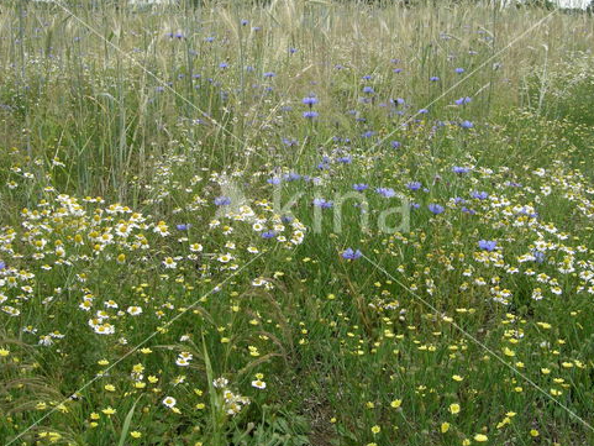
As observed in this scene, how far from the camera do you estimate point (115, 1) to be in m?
4.41

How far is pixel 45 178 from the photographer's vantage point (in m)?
3.16

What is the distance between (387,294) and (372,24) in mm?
5503

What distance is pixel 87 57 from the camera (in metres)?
4.86

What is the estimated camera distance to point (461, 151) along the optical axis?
150 inches

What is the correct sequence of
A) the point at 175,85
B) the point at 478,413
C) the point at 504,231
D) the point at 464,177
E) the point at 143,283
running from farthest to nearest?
the point at 175,85
the point at 464,177
the point at 504,231
the point at 143,283
the point at 478,413

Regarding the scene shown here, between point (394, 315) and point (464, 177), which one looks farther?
point (464, 177)

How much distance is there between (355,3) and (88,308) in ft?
20.1

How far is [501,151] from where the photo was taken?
4088 millimetres

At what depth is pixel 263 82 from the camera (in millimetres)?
4056

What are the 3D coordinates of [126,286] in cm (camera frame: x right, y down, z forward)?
(-60, 22, 226)

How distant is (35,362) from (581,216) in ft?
8.85

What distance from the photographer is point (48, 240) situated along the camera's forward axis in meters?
2.44

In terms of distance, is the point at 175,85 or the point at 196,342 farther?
the point at 175,85

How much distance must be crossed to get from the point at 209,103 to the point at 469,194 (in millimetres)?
1694

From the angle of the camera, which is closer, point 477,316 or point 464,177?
point 477,316

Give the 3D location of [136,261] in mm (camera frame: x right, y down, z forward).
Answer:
(-614, 146, 2438)

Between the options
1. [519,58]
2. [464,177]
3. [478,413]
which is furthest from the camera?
[519,58]

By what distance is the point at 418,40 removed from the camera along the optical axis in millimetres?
5041

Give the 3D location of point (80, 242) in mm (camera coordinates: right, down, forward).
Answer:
(-774, 70, 2287)

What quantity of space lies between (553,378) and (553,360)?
0.74ft

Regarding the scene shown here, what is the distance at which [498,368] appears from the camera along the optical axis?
1942 mm

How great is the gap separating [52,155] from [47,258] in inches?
62.9
